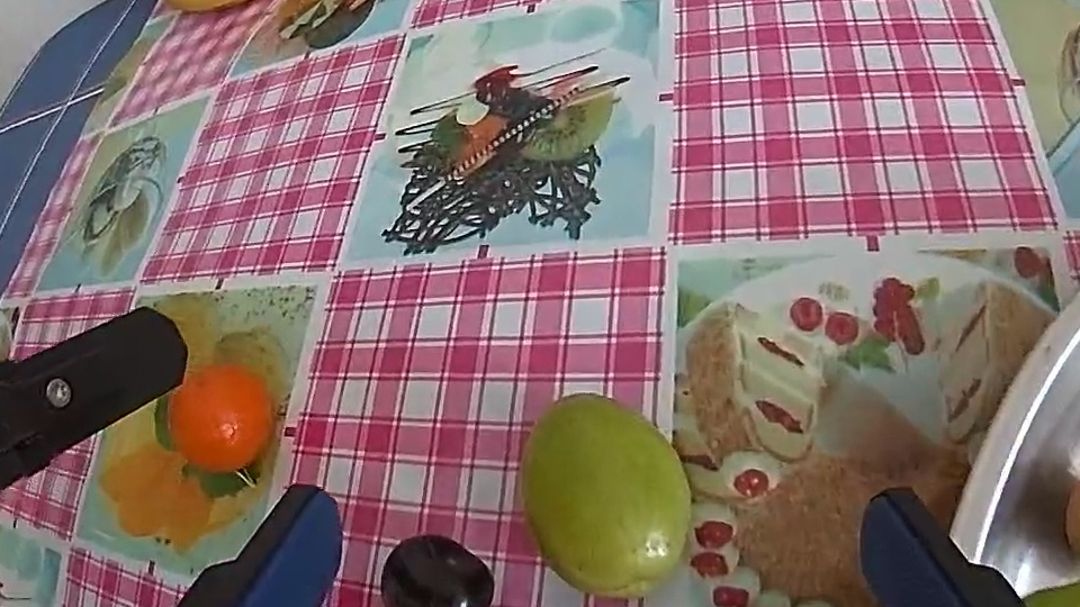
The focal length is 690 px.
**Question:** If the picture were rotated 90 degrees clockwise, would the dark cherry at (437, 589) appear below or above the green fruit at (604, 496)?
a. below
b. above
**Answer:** b. above

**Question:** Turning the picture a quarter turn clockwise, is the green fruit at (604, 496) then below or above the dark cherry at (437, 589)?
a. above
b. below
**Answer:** b. below

